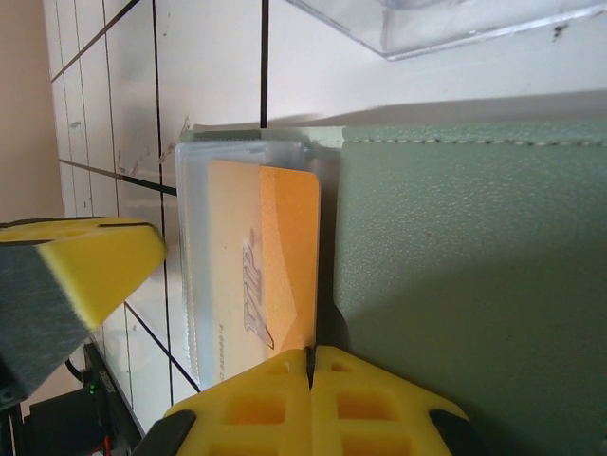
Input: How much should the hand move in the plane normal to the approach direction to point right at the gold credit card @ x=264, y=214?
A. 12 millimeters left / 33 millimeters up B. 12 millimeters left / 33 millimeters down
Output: A. 12 millimeters left / 33 millimeters up
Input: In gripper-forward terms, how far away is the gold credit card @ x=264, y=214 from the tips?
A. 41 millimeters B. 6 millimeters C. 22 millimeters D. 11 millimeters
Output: C. 22 millimeters
